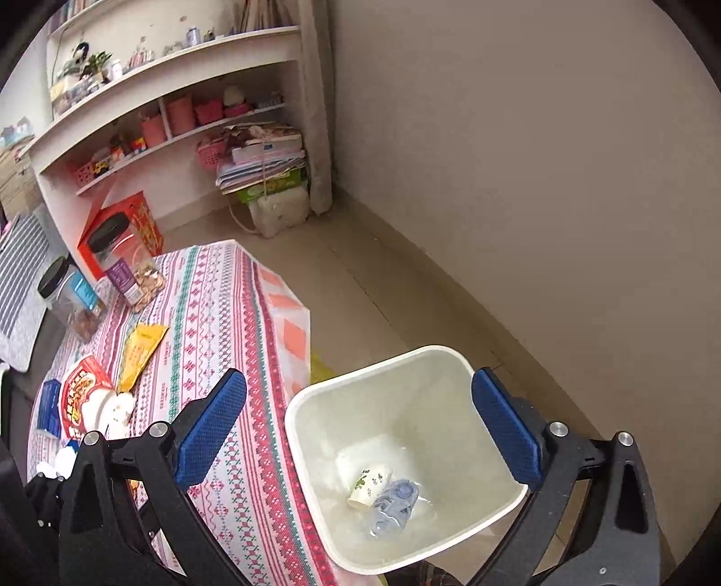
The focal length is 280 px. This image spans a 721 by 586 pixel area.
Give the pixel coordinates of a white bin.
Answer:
[316, 473]

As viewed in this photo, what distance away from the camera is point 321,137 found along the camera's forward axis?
831 millimetres

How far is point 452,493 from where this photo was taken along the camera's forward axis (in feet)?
1.19

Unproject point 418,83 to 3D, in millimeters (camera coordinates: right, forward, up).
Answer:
(131, 484, 476)

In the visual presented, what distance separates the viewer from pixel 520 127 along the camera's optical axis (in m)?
0.34

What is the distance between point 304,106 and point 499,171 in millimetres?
676

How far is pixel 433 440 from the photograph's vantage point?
1.334 ft

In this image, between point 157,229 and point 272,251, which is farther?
point 157,229

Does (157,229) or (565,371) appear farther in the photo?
(157,229)

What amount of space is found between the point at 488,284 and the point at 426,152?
336mm

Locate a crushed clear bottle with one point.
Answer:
(392, 501)

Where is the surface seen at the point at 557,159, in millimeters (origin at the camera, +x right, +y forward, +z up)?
(306, 313, 209)

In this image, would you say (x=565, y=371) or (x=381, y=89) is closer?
(x=565, y=371)

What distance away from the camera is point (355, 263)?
865 millimetres

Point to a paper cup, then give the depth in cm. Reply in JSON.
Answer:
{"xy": [367, 487], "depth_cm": 38.2}

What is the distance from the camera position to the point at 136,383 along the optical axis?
300mm

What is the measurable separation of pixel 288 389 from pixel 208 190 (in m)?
1.20

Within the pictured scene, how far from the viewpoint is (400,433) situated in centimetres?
44.3

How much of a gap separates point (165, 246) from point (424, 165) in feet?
3.73

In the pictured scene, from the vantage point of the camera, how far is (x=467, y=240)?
582mm
